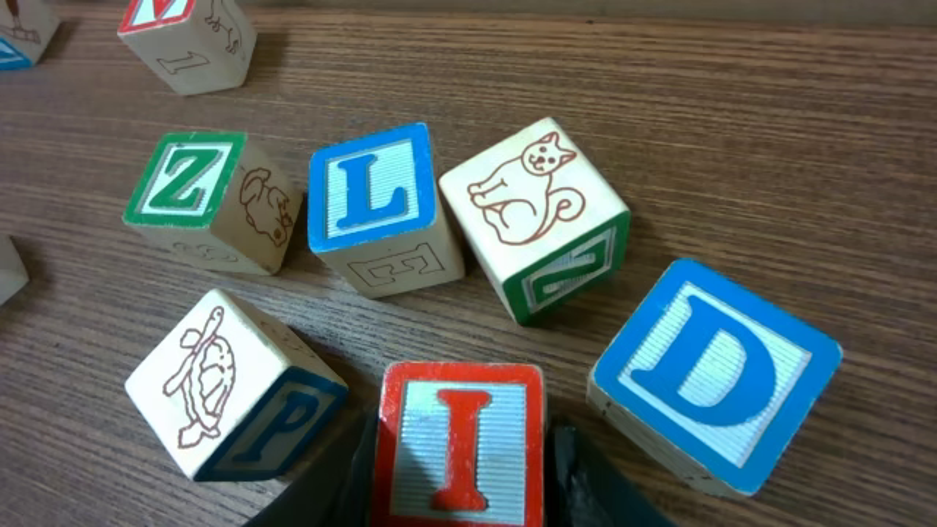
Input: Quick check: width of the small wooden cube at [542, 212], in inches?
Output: around 1.2 inches
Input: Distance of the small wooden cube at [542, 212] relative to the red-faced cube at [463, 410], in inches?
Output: around 1.7 inches
